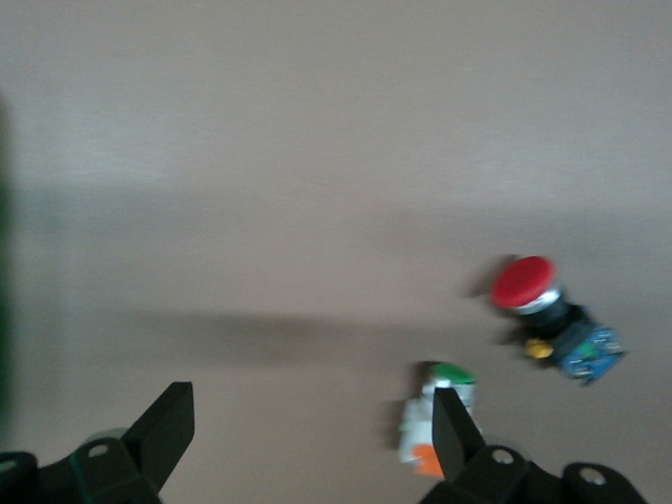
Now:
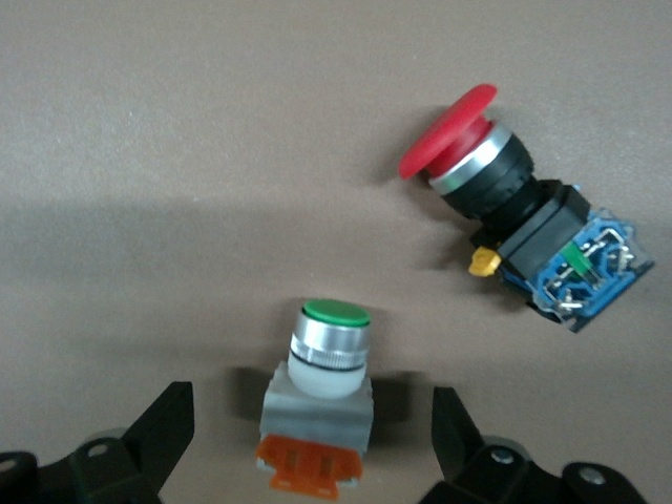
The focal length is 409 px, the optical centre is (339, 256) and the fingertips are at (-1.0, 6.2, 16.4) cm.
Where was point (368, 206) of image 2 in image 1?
[463, 309]
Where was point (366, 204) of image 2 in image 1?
[462, 308]
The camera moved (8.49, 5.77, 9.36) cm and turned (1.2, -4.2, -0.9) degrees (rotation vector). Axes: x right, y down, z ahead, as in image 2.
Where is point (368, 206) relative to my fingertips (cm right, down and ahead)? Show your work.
Same point in image 1: (463, 309)
Lens distortion: small
Corrected for the turn = (463, 309) rotated by (-1.2, 4.2, 0.9) degrees = (496, 321)
Disparity in x = 496 - 368 = 128 px
Pixels from centre = 496 - 339 = 157 px
Depth = (focal length × move right - pixels from centre × move ahead) / disparity = (409 × 8.49 - 157 × 9.36) / 128 = (3472.41 - 1469.52) / 128 = 2002.89 / 128 = 15.6 cm
Right of the camera = (x - centre x) × depth / focal length = (368 - 339) × 15.6 / 409 = 1.1 cm
Down from the camera = (y - centre y) × depth / focal length = (206 - 256) × 15.6 / 409 = -1.9 cm
Offset = (right, down, depth) - fingertips = (1.1, -1.9, 15.6) - (-1.0, 6.2, 16.4) = (2.1, -8.1, -0.8) cm
Is that point where the fingertips would close? no
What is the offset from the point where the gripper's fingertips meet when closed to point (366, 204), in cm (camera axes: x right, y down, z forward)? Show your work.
Same point in image 1: (462, 308)
Lens distortion: small
Corrected for the turn = (462, 308) rotated by (-1.2, 4.2, 0.9) degrees = (495, 320)
Disparity in x = 495 - 366 = 129 px
Pixels from centre = 495 - 339 = 156 px
Depth = (focal length × move right - pixels from centre × move ahead) / disparity = (409 × 8.49 - 156 × 9.36) / 129 = (3472.41 - 1460.16) / 129 = 2012.25 / 129 = 15.6 cm
Right of the camera = (x - centre x) × depth / focal length = (366 - 339) × 15.6 / 409 = 1.0 cm
Down from the camera = (y - centre y) × depth / focal length = (204 - 256) × 15.6 / 409 = -2.0 cm
Offset = (right, down, depth) - fingertips = (1.0, -2.0, 15.6) - (-1.0, 6.2, 16.4) = (2.0, -8.2, -0.8) cm
Is that point where the fingertips would close? no
